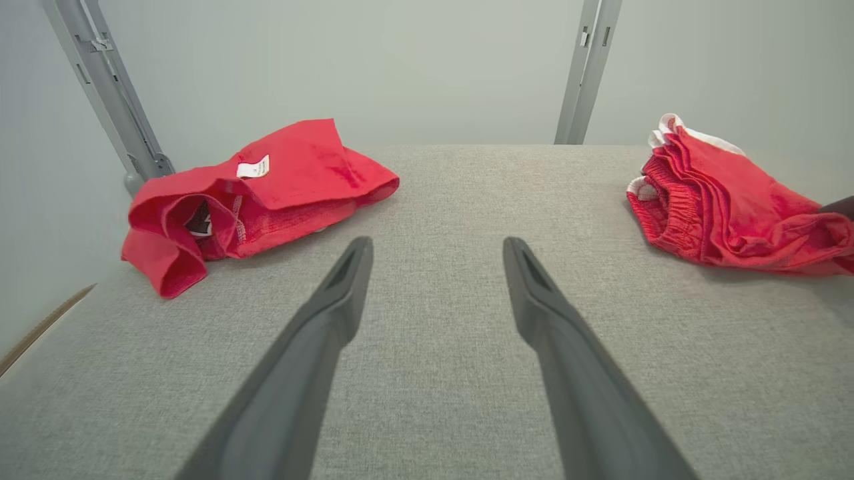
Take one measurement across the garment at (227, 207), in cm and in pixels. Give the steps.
Actual size ≈ 21.5 cm
Edges: (122, 256), (353, 150)
Apparent size = √((353 - 122)² + (256 - 150)²) = 254 px
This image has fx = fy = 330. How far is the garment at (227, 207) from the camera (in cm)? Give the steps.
Distance = focal length × actual size / apparent size = 330 × 21.5 / 254 = 27.9 cm
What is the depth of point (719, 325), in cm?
21.5
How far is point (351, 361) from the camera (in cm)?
20.0
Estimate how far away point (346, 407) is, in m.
0.182
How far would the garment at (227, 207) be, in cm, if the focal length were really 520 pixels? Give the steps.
Distance = focal length × actual size / apparent size = 520 × 21.5 / 254 = 44.0 cm
